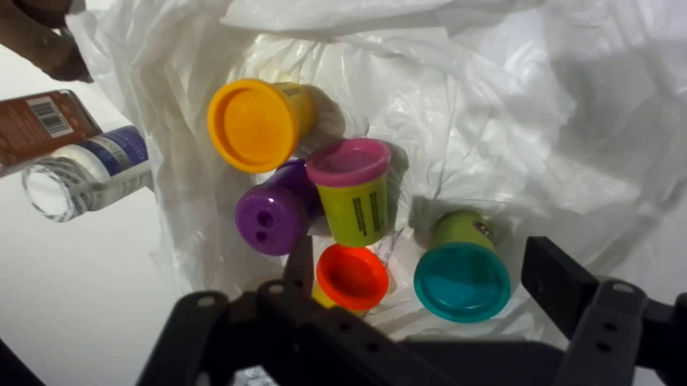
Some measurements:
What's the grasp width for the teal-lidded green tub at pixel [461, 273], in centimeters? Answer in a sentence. Side to side, the width of the teal-lidded green tub at pixel [461, 273] is about 5.0 centimeters.
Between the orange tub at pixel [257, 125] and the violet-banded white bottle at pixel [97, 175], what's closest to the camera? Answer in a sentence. Between the orange tub at pixel [257, 125] and the violet-banded white bottle at pixel [97, 175], the one closer to the camera is the orange tub.
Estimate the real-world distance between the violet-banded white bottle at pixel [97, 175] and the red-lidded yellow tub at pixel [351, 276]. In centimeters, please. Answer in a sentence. The distance separating the violet-banded white bottle at pixel [97, 175] and the red-lidded yellow tub at pixel [351, 276] is roughly 17.9 centimeters.
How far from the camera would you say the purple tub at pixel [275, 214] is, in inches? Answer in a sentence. The z-distance from the camera to the purple tub at pixel [275, 214] is 9.0 inches.
